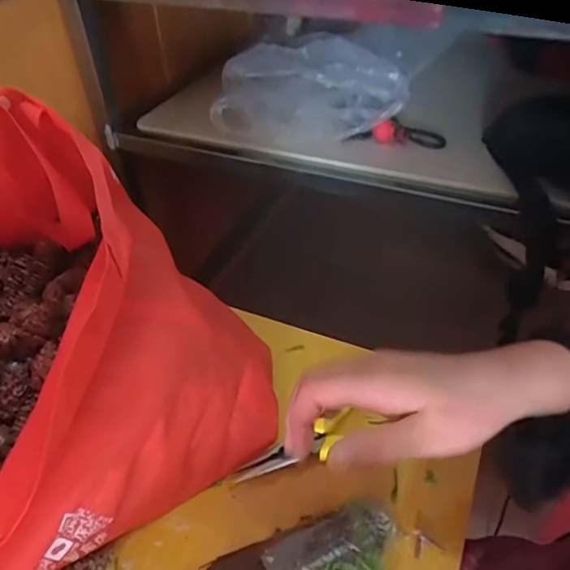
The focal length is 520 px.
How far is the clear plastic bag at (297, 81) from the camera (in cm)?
65.4
